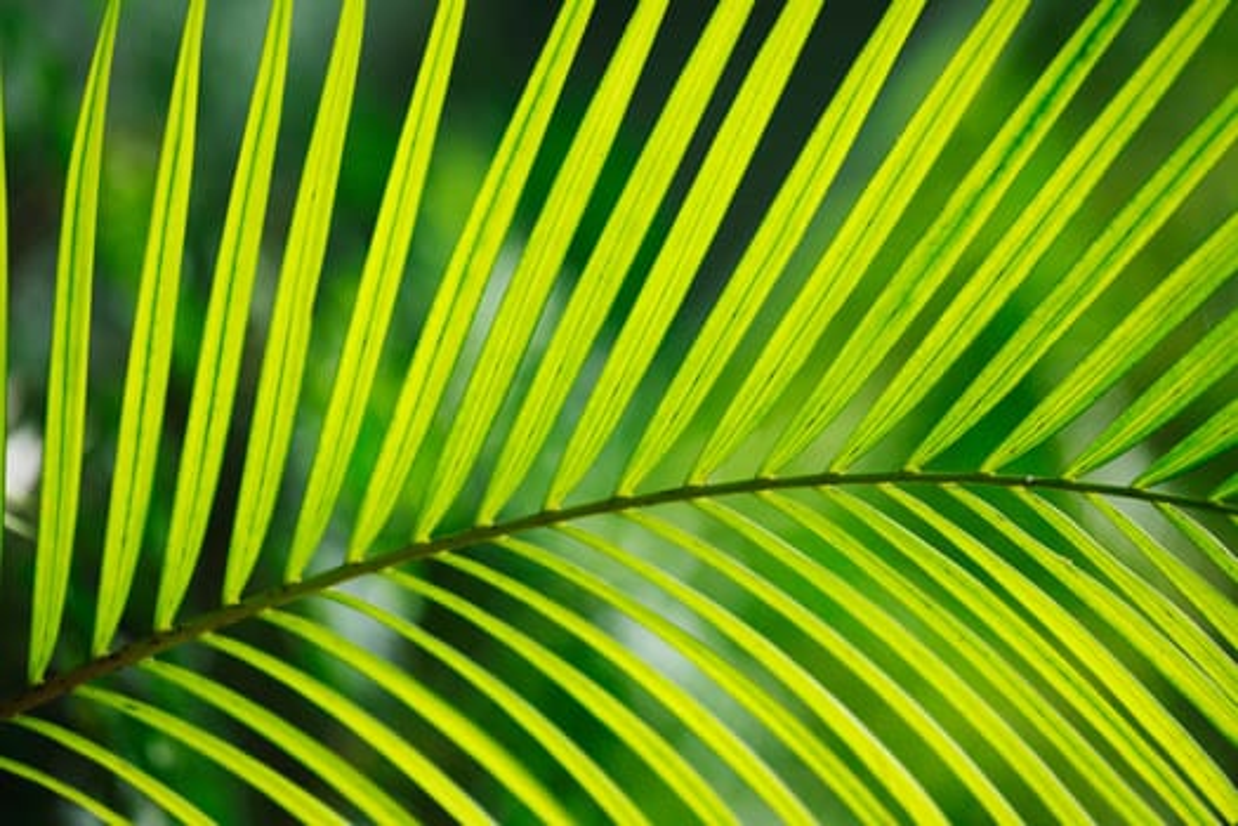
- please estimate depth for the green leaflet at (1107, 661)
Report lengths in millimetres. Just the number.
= 723
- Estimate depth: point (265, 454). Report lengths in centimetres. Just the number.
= 72.5
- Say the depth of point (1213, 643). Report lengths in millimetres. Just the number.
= 712
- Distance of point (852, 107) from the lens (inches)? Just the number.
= 27.3
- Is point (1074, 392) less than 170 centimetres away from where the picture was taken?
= yes
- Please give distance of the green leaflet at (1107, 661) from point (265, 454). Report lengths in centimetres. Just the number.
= 29.5
